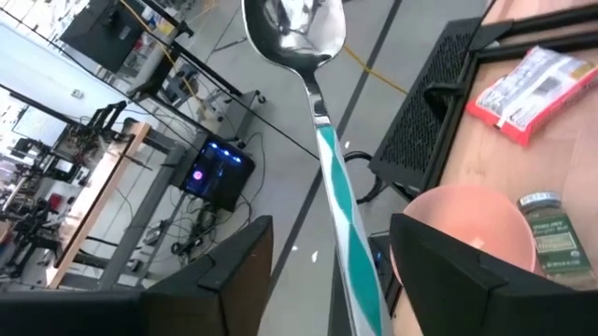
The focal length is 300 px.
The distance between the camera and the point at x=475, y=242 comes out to 0.43m.
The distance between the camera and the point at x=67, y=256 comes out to 2.00m.
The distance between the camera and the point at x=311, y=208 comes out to 1.95m.
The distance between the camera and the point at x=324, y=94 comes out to 2.44m.
